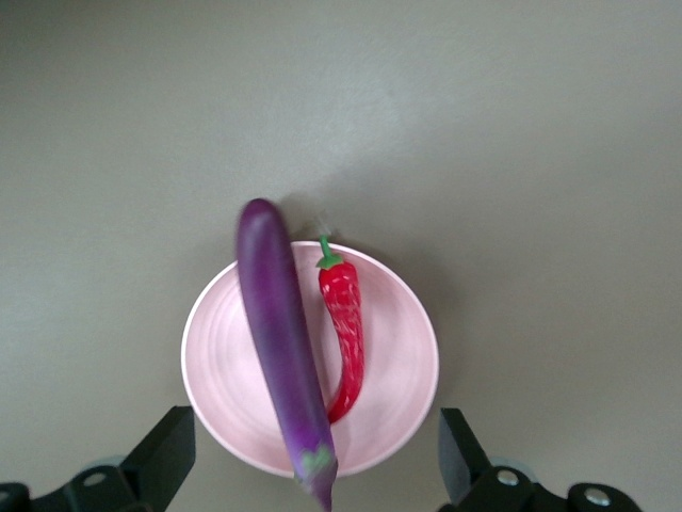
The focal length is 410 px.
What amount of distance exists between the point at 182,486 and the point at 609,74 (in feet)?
1.575

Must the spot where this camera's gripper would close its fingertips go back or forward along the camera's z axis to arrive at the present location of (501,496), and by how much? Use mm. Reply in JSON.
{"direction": "back", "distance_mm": 68}

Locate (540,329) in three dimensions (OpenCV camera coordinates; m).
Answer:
(0.159, 0.055, 0.333)

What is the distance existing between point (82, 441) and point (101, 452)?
20 mm

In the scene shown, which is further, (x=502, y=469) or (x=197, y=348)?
(x=197, y=348)

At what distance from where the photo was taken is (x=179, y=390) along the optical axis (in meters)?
0.352

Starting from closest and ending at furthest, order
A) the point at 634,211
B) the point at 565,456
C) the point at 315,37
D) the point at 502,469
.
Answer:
the point at 502,469, the point at 315,37, the point at 634,211, the point at 565,456

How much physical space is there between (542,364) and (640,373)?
0.083 meters

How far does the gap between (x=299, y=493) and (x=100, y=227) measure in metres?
0.284

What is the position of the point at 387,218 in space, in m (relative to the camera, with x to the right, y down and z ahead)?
(0.033, -0.032, 0.313)

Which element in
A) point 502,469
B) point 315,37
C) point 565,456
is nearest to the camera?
point 502,469

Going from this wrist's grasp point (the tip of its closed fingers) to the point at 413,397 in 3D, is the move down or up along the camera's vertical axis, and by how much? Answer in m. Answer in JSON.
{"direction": "down", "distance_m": 0.047}

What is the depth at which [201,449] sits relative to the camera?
0.363 m

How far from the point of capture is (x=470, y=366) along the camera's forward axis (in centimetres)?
34.2

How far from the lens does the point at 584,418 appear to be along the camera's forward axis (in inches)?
13.83

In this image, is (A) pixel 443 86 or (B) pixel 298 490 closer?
(A) pixel 443 86

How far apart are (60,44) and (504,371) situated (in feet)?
1.365

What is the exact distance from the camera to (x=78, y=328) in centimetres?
33.8

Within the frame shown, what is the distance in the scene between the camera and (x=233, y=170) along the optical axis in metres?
0.305

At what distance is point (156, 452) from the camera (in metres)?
0.119

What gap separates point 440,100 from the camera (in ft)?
0.958

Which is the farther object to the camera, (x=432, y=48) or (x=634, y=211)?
(x=634, y=211)

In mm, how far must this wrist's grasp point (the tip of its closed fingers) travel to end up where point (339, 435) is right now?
197

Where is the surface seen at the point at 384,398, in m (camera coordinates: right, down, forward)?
(0.032, 0.112, 0.334)

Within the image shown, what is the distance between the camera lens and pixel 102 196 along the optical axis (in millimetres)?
311

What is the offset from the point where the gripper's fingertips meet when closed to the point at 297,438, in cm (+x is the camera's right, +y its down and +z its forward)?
(-2.2, 6.3, 12.5)

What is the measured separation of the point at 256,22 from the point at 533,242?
0.257m
